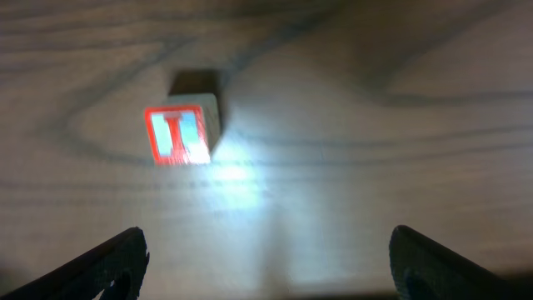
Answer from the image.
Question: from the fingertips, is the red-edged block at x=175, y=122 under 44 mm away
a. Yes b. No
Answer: b

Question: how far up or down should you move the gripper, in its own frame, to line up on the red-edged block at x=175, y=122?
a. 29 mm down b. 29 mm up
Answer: b

